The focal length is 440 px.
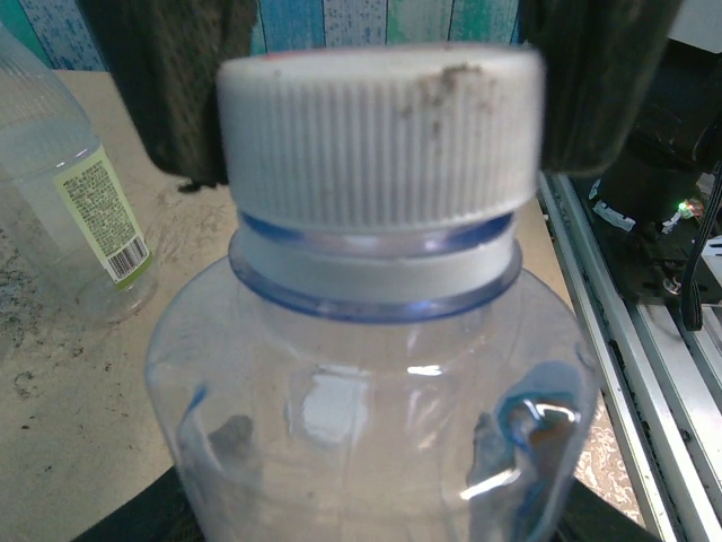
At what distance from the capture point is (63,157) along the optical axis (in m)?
0.22

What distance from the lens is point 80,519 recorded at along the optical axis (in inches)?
8.54

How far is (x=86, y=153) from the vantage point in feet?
0.74

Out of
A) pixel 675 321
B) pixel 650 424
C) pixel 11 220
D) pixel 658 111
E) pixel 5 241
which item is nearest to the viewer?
pixel 11 220

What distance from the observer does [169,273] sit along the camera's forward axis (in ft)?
1.08

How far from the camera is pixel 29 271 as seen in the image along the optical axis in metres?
0.33

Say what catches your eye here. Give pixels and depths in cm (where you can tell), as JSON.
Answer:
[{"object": "ribbed white bottle cap", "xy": [378, 136]}, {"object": "nearly plain clear bottle", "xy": [372, 395]}, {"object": "green-yellow label", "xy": [85, 203], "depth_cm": 23.5}]

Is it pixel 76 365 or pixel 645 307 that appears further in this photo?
pixel 645 307

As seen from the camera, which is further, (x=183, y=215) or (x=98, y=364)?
(x=183, y=215)

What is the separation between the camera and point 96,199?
0.24 meters

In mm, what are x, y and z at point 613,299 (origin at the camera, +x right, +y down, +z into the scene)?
(183, 21, 321)

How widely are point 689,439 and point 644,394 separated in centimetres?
3.1

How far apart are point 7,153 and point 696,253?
42.2cm

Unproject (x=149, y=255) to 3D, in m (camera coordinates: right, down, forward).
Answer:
(-0.144, -0.011, 0.296)

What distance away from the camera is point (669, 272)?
0.33 meters

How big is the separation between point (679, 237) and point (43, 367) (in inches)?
18.45

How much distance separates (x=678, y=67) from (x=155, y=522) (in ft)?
1.14

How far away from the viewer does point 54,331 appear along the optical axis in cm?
29.3
